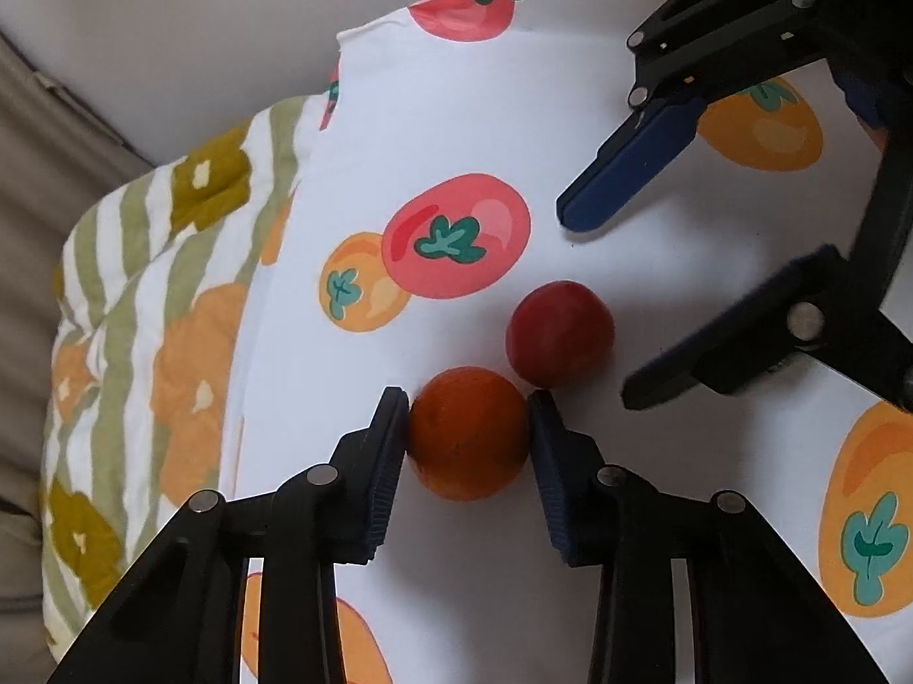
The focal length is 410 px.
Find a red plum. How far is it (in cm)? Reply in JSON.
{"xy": [561, 333], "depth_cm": 11.1}
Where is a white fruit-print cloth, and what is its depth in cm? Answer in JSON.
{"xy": [756, 453], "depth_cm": 9.9}
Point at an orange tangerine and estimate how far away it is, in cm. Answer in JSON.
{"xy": [469, 442], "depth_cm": 10.0}
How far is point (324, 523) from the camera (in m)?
0.06
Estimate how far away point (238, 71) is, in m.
0.67
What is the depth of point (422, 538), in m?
0.12
